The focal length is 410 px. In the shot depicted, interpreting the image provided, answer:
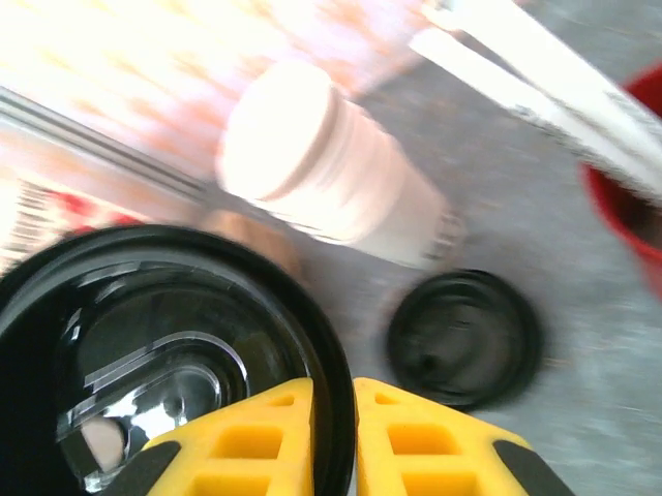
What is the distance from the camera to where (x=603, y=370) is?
9.45 inches

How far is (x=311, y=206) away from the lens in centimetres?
23.8

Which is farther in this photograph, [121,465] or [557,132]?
[557,132]

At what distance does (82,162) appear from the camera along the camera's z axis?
682 mm

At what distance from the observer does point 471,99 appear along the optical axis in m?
0.38

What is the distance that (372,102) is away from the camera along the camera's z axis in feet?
1.58

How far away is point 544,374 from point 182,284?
0.25 metres

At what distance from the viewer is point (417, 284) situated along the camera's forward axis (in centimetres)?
27.6

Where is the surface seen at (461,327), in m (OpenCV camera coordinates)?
(0.083, 0.054, 0.264)

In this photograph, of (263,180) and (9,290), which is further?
(263,180)

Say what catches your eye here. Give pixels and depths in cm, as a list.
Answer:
- loose lid (465,335): 26.0 cm
- black lid (156,342): 10.4 cm

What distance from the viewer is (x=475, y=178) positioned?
1.141ft

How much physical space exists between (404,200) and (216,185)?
20.81 inches

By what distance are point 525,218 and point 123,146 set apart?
2.219 ft

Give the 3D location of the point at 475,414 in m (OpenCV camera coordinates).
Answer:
(0.098, 0.120, 0.282)

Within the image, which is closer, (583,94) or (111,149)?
(583,94)

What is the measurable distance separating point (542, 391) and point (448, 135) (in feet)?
0.78

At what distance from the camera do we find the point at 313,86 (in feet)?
0.74
